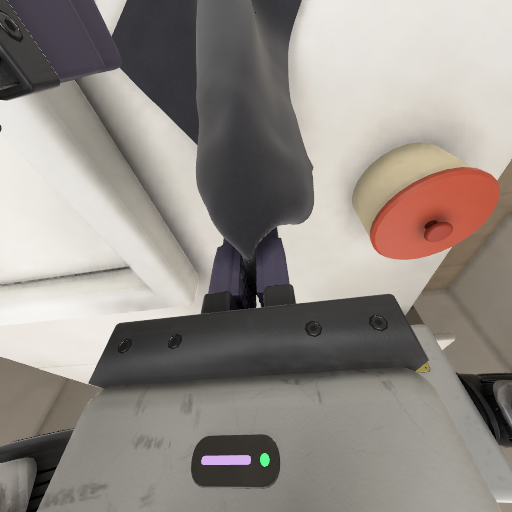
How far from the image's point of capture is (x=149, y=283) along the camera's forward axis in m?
0.308

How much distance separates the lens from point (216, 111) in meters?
0.107

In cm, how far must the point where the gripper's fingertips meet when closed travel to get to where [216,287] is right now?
5.3

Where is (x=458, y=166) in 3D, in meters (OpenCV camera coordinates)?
(0.185, -0.082, 0.189)

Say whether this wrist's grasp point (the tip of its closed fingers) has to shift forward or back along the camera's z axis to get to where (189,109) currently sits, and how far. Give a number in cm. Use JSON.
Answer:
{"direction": "forward", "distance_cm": 7.6}

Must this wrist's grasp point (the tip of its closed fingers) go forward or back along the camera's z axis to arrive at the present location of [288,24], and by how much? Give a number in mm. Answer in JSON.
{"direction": "forward", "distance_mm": 32}

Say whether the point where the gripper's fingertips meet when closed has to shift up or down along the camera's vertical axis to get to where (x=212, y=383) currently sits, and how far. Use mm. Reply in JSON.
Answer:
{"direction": "down", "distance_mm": 45}

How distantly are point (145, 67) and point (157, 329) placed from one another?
0.763 ft

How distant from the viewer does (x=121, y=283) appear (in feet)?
1.159

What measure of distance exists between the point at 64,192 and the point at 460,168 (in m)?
0.367

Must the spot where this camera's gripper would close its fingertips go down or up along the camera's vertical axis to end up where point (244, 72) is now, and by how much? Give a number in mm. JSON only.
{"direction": "up", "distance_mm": 83}

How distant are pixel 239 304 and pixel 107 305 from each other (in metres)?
0.368

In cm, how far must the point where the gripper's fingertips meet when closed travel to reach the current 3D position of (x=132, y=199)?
18.7

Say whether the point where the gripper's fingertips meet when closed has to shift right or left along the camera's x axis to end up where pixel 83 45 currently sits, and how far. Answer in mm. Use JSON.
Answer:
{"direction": "left", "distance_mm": 55}

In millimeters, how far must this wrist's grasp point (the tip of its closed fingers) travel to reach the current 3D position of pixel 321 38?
188

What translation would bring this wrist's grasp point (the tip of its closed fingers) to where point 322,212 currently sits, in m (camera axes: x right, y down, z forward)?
(0.097, -0.053, 0.170)

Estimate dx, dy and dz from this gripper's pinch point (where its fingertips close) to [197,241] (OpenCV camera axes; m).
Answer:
(-0.096, -0.014, 0.211)

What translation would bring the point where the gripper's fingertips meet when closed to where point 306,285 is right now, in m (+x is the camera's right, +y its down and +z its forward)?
(0.105, 0.071, 0.301)

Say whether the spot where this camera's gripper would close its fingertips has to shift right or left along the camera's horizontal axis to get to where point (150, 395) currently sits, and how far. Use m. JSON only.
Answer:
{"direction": "left", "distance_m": 0.028}

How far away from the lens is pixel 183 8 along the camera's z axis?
0.160 m
